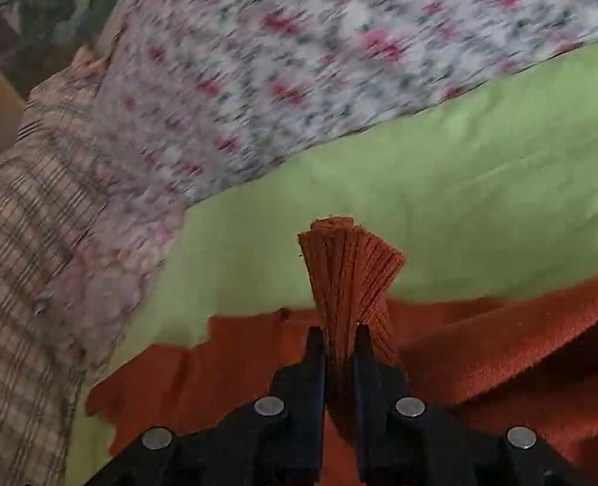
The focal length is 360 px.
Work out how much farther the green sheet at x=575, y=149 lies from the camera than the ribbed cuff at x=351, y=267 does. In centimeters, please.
by 10.5cm
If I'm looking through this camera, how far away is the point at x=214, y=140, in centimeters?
It's roughly 53.3cm from the lens.
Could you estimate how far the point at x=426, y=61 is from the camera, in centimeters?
It's about 32.9cm away.
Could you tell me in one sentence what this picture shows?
A dark gripper holds up a ribbed part of a rust-coloured knitted garment above a bed-like surface, with floral and checked fabrics behind it.
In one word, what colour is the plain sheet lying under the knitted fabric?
Green
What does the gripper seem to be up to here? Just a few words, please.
Handling a piece of clothing
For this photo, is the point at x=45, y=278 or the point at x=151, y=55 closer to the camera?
The point at x=151, y=55.
